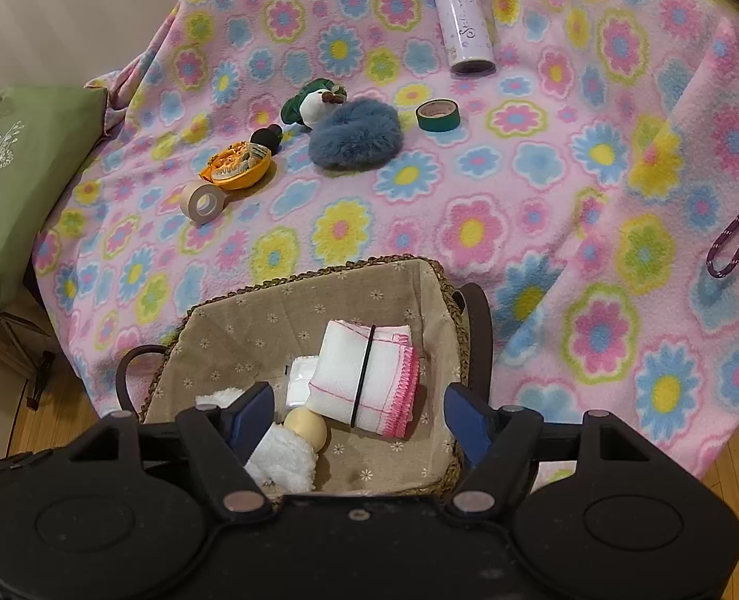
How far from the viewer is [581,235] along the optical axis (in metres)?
0.267

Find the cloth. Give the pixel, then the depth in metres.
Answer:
[367, 373], 0.268 metres

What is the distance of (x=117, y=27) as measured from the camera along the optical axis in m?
0.469

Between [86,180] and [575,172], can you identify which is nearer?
[575,172]

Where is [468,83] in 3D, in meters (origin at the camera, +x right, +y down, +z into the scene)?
(0.127, -0.276, 0.437)

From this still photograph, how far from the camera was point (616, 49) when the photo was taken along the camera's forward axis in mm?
233

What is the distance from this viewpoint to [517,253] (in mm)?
280

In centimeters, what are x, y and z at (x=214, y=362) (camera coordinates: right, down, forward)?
(-14.1, 5.7, 33.5)

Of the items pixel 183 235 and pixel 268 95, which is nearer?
pixel 183 235

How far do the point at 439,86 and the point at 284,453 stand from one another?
1.506 feet

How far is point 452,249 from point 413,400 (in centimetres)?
11.9

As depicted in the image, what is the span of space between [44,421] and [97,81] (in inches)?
53.67

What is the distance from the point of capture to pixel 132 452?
0.217 feet

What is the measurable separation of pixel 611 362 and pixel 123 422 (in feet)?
0.976

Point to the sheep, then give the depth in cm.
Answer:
(278, 460), 25.2 cm

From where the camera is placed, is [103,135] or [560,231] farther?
[103,135]

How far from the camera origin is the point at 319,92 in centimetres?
42.5

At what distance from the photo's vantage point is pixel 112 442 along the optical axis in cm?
7.3

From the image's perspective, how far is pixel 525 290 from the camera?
27.6 cm
